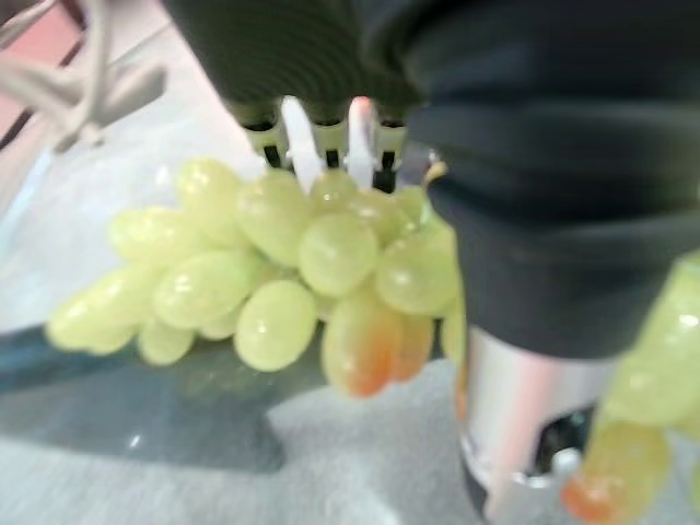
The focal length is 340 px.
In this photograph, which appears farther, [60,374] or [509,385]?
[60,374]

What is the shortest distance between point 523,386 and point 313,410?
7.5 cm

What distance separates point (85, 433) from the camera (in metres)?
0.137

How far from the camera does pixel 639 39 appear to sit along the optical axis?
0.031m

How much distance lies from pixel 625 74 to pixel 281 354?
4.34 inches

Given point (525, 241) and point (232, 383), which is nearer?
point (525, 241)

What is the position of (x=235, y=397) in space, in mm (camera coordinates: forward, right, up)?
(128, -46, -42)

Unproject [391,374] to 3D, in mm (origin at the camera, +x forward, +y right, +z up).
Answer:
(111, 11, -30)

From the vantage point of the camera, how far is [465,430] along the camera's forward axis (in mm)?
76

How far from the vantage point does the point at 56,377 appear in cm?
18.0

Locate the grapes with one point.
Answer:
(291, 260)

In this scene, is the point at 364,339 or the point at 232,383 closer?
the point at 364,339

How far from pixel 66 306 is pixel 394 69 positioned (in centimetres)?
15.6

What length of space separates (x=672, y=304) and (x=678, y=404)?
22mm

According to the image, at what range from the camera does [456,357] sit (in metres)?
0.106

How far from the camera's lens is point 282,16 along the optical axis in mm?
65

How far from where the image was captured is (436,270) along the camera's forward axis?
0.102 m

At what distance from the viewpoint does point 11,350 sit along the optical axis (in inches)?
7.35
